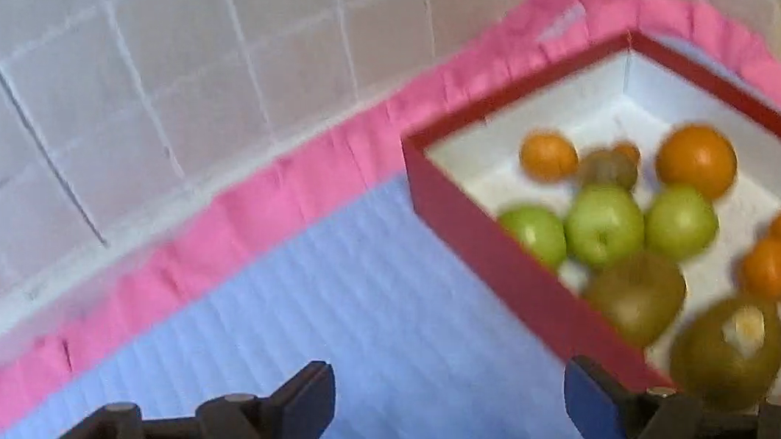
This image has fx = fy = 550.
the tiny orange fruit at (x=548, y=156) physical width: 3.9 centimeters
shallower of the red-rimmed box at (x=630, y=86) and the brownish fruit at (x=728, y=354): the brownish fruit
